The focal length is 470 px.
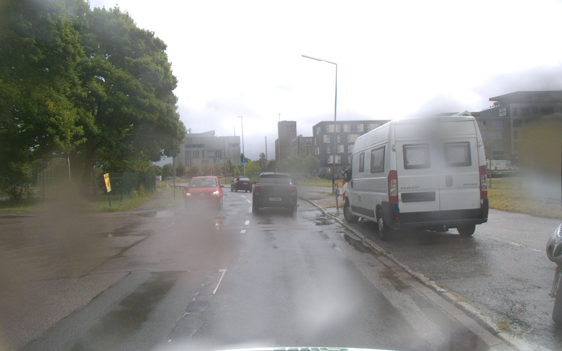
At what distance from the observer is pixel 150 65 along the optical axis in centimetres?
3333

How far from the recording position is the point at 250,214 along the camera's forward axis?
693 inches

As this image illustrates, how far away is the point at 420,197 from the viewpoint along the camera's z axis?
9.59 meters

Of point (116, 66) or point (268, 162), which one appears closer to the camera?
point (268, 162)

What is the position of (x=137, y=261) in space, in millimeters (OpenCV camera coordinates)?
(-2645, 1511, 8425)

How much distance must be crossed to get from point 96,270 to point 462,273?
5.71m

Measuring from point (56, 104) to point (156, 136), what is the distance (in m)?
9.79

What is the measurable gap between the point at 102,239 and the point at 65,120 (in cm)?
1449

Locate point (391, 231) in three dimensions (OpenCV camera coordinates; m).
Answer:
(2.23, 1.18, 9.95)

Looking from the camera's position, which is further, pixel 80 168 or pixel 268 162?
pixel 80 168

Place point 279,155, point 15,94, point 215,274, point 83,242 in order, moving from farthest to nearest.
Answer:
point 15,94 > point 279,155 > point 83,242 > point 215,274

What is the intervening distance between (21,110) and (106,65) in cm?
792

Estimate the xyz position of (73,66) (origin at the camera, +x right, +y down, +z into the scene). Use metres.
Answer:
(-13.26, -6.30, 29.50)

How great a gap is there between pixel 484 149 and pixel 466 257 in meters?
2.67

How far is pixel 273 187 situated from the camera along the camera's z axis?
17682mm

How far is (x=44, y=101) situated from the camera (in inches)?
997

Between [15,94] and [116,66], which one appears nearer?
[15,94]

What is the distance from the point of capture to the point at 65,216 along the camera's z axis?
18.8 m

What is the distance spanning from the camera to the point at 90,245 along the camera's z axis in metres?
10.8

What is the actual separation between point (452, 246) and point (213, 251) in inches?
179

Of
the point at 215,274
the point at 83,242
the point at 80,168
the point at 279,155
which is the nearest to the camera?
the point at 215,274

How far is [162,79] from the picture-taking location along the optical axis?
34025mm

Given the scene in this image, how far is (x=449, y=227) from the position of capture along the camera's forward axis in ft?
33.8
